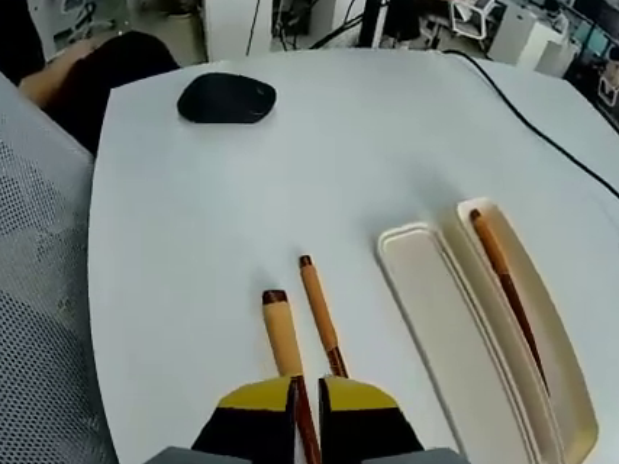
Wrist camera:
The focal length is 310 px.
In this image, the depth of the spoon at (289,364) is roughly 163 millimeters.
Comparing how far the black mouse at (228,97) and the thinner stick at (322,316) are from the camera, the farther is the black mouse.
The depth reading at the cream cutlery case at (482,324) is 189 millimeters.
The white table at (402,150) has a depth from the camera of 284 millimeters.
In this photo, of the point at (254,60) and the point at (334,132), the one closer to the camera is the point at (334,132).
